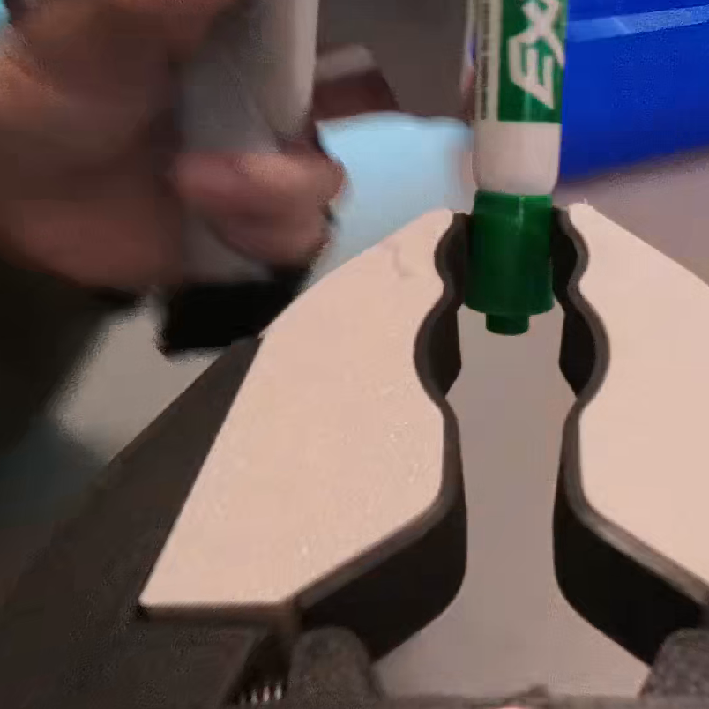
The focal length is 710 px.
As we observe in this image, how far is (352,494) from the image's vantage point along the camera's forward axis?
0.078 metres

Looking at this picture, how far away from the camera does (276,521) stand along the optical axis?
0.253ft

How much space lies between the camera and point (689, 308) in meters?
0.092

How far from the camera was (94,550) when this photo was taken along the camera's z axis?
0.078m

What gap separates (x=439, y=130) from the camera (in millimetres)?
563

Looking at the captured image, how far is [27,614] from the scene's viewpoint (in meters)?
0.074
